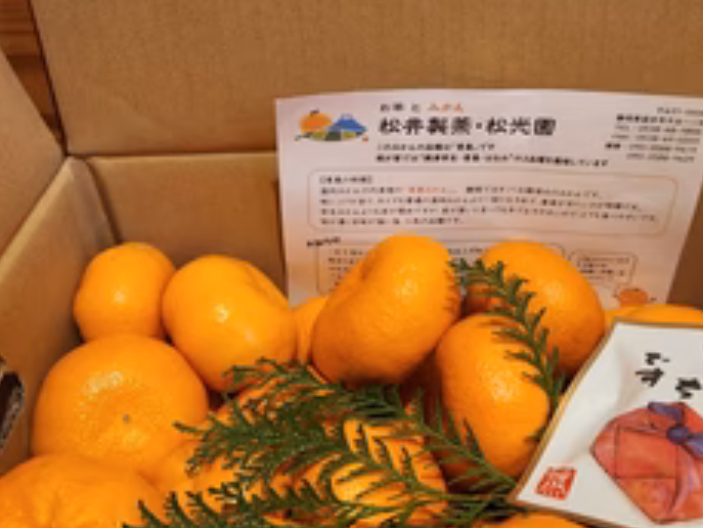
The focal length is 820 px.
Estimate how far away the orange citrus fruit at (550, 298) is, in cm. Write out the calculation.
Edge pixels: (481, 256), (602, 337)
True size ≈ 6.5 cm
Size in the image = √((602 - 481)² + (337 - 256)²) = 146 px
Distance from the camera = focal length × true size / size in the image = 820 × 6.5 / 146 = 36.5 cm
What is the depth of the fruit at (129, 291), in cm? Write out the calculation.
Edge pixels: (76, 291), (164, 291)
True size ≈ 4.1 cm
Size in the image = 164 - 76 = 88 px
Distance from the camera = focal length × true size / size in the image = 820 × 4.1 / 88 = 38.2 cm
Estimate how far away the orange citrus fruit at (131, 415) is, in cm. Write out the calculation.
Edge pixels: (35, 405), (209, 405)
True size ≈ 7.0 cm
Size in the image = 209 - 35 = 174 px
Distance from the camera = focal length × true size / size in the image = 820 × 7.0 / 174 = 33.0 cm
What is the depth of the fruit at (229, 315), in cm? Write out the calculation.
Edge pixels: (201, 256), (250, 366)
True size ≈ 5.3 cm
Size in the image = √((250 - 201)² + (366 - 256)²) = 120 px
Distance from the camera = focal length × true size / size in the image = 820 × 5.3 / 120 = 36.2 cm
